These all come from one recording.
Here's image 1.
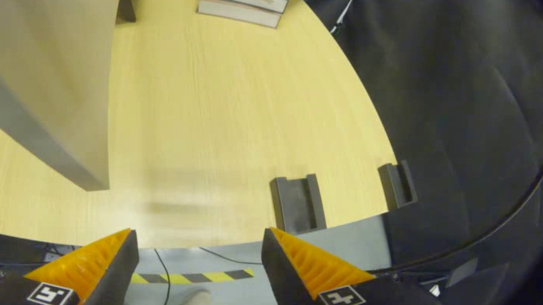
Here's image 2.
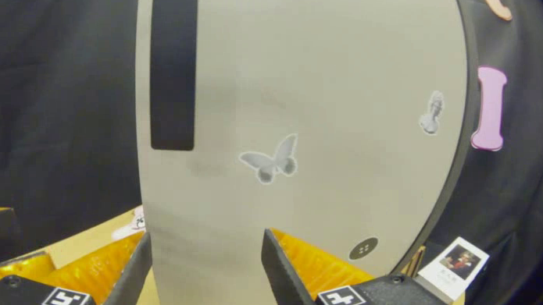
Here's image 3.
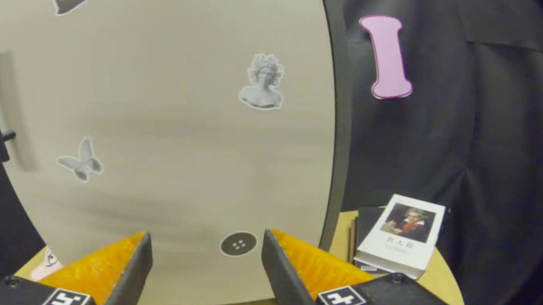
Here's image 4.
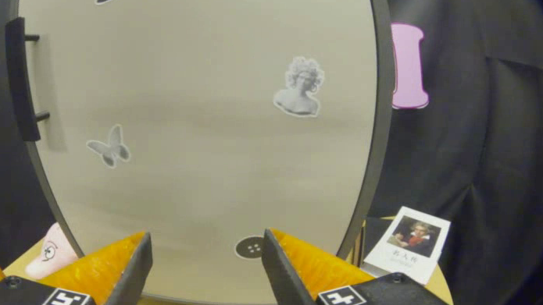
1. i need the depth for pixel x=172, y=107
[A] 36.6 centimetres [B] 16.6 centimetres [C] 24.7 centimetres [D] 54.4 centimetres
B
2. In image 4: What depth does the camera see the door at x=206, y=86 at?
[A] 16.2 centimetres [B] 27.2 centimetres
A
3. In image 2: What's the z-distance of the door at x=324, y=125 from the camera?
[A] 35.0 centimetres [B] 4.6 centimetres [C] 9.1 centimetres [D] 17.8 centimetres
D
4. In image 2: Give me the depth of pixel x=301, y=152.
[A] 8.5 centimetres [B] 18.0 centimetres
B
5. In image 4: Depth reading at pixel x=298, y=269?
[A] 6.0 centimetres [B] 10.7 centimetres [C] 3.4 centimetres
B
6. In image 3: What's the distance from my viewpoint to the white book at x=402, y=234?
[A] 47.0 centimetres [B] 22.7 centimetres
A
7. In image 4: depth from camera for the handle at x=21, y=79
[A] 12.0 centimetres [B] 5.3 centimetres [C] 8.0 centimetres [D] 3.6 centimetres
A
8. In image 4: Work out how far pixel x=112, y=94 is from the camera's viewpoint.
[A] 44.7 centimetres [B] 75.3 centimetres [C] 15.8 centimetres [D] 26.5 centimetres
C
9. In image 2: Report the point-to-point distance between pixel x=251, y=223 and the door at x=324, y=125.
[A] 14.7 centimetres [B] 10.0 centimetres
B
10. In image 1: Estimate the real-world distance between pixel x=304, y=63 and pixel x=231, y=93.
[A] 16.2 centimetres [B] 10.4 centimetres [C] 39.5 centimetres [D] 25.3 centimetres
A
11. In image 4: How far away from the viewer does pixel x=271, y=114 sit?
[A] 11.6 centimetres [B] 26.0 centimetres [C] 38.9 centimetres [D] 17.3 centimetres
D
